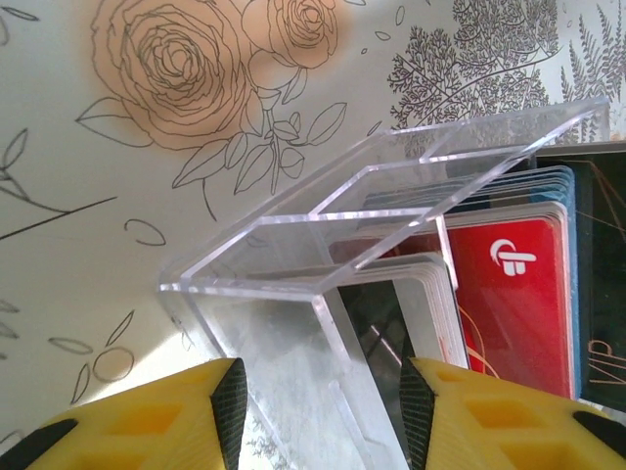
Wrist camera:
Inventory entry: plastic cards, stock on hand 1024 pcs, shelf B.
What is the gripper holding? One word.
Nothing
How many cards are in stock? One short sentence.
There are 1024 pcs in stock.
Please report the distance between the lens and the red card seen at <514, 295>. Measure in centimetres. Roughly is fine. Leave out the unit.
10
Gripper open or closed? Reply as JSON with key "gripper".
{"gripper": "open"}
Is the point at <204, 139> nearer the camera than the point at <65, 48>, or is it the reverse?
point at <65, 48>
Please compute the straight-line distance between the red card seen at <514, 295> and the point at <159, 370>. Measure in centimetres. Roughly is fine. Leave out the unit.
10
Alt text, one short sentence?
A clear plastic holder with stacks of cards sits on a floral-patterned surface.
